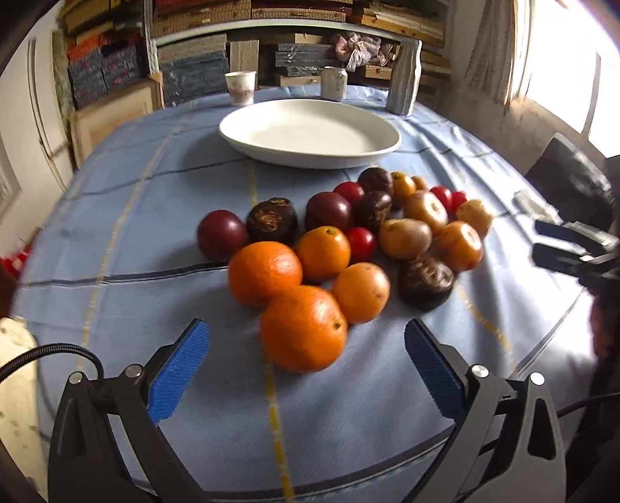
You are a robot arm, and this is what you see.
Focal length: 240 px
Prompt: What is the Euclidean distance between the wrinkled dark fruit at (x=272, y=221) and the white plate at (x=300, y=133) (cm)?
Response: 21.8 cm.

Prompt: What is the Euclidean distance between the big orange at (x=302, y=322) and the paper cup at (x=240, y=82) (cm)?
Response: 53.6 cm.

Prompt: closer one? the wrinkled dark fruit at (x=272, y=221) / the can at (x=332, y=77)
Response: The wrinkled dark fruit.

